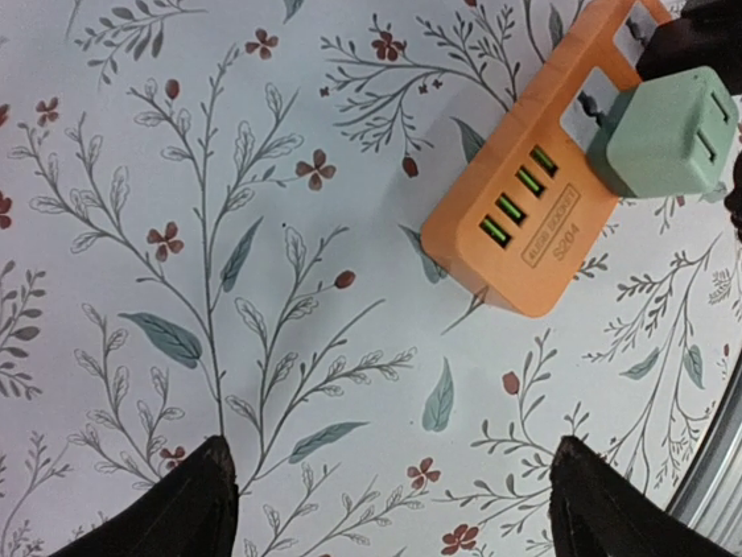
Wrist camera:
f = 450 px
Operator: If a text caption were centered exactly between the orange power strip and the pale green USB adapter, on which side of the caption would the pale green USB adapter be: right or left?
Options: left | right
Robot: right
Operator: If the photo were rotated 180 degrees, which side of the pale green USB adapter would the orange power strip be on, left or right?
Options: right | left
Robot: right
